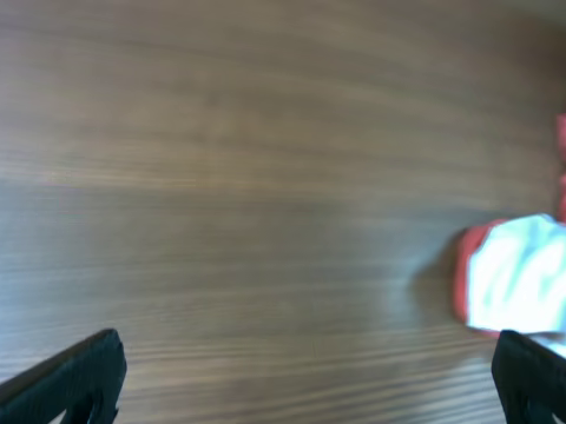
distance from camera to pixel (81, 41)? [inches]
13.7 in.
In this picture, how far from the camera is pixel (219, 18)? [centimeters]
40.9 cm.
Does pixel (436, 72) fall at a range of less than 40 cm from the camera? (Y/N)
N.
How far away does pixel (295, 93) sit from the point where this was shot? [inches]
16.0 in.
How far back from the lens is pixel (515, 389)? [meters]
0.081 m.
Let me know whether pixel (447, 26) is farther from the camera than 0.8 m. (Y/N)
N.
